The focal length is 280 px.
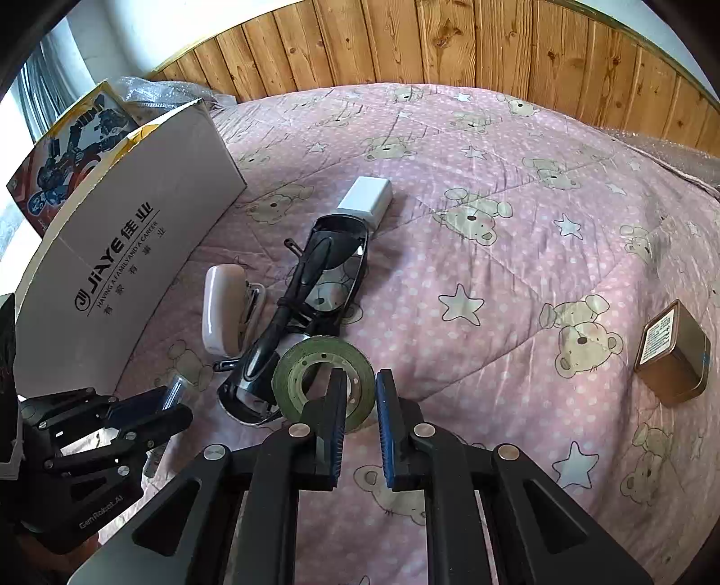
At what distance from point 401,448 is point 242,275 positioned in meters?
0.141

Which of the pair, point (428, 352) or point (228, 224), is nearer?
point (428, 352)

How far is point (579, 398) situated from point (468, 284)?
102mm

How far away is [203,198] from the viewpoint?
22.2cm

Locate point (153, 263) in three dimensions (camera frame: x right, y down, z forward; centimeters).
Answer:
(-18.2, -3.7, 19.3)

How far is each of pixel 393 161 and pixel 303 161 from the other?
0.102 m

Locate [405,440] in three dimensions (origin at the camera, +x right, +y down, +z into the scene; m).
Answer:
(0.014, 0.041, 0.076)

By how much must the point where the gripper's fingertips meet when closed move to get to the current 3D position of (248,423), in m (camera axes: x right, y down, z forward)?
(-0.061, 0.026, 0.001)

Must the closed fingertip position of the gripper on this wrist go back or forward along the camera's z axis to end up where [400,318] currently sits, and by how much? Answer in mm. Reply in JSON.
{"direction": "forward", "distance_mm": 37}

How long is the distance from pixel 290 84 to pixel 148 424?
63.5cm

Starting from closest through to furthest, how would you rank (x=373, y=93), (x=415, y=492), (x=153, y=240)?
(x=415, y=492) < (x=153, y=240) < (x=373, y=93)

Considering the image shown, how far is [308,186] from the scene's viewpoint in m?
0.248

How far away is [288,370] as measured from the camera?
0.400ft

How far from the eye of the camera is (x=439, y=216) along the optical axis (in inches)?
7.92

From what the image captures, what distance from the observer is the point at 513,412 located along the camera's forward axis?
0.126 metres

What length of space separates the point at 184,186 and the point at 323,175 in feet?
0.445

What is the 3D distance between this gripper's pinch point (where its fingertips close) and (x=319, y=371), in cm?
3.9

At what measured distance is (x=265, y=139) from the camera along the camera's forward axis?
33.6 centimetres

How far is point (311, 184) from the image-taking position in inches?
9.81

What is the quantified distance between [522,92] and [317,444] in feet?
1.735

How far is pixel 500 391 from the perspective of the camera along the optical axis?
134mm

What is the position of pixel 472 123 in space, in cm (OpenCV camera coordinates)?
(14.3, -23.0, 27.5)

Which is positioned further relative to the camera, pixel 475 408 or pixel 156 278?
pixel 156 278

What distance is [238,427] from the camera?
0.148m

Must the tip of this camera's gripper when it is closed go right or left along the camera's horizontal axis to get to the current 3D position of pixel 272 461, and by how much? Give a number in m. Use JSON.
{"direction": "left", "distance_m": 0.024}

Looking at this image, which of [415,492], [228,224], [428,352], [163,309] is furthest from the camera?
[228,224]

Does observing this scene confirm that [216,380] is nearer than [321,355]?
No
